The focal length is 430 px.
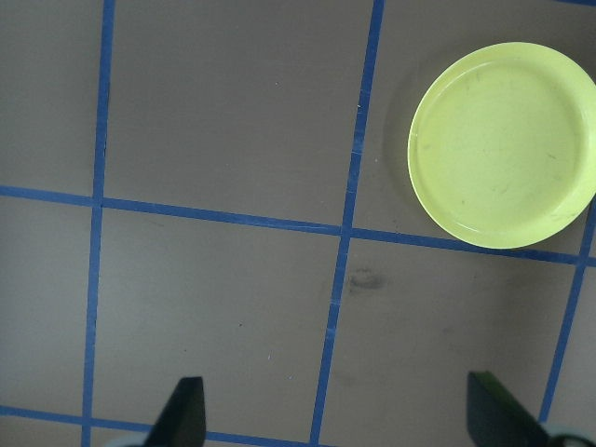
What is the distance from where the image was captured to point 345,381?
1.473ft

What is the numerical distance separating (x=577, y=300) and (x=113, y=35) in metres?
0.52

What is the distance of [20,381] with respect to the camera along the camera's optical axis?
45.2 centimetres

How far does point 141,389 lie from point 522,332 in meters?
0.40

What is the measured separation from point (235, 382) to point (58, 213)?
24.5cm

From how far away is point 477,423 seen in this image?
0.14 metres

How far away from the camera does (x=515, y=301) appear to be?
0.43 meters

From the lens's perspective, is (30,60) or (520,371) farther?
(520,371)

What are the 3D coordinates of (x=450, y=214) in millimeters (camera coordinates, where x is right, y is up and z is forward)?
(142, 8, 412)

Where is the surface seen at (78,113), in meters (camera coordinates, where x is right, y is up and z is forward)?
(-0.210, 0.103, 0.404)

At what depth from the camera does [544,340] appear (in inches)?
17.32

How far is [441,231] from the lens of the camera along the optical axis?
0.42m

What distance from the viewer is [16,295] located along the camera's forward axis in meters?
0.43

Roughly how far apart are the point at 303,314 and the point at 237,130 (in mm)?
193

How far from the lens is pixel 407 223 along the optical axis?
420 millimetres

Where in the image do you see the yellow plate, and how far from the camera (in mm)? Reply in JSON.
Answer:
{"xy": [503, 143], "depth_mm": 404}
